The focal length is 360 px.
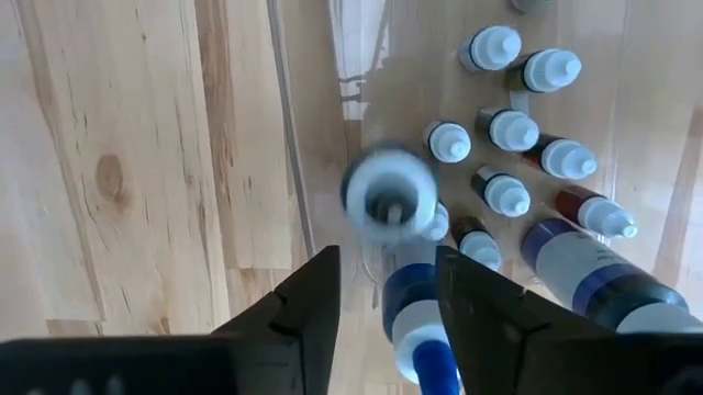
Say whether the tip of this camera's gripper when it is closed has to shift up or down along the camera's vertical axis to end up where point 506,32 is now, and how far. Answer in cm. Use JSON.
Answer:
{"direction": "up", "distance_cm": 8.6}

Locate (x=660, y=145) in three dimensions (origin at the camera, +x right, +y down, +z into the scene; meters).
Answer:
(0.169, -0.030, 0.196)

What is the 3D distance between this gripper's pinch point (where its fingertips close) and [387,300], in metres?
0.044

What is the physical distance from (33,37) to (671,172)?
365mm

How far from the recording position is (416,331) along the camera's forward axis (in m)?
0.121

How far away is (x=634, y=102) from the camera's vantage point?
0.627 ft

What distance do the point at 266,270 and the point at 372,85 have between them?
13.2 cm

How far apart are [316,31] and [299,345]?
0.173 metres

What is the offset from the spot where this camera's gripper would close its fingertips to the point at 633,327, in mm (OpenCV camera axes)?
(88, 27, 16)

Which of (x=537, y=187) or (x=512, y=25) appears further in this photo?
(x=537, y=187)

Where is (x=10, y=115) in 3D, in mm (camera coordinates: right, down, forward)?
(-204, -49, 208)

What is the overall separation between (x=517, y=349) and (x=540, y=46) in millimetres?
178

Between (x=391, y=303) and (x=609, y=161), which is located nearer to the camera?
(x=391, y=303)

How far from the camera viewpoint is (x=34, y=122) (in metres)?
0.208

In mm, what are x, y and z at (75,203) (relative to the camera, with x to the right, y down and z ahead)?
(-177, 3, 221)

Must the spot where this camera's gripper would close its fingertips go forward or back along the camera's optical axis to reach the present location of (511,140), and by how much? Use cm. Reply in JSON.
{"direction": "forward", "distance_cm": 4.7}

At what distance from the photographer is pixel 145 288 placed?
236mm

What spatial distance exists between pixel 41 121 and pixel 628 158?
1.118 ft

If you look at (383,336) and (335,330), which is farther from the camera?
(383,336)

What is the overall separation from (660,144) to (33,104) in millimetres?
359

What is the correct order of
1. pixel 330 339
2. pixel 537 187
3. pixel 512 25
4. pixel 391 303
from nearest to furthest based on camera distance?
1. pixel 330 339
2. pixel 391 303
3. pixel 512 25
4. pixel 537 187

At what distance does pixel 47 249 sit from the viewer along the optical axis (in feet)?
0.757

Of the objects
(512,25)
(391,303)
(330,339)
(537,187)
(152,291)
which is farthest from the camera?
(152,291)

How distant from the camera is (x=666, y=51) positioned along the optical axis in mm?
184

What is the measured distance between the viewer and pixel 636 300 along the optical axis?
130mm

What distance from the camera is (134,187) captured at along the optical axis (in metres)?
0.217

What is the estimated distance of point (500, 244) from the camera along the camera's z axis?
216 millimetres
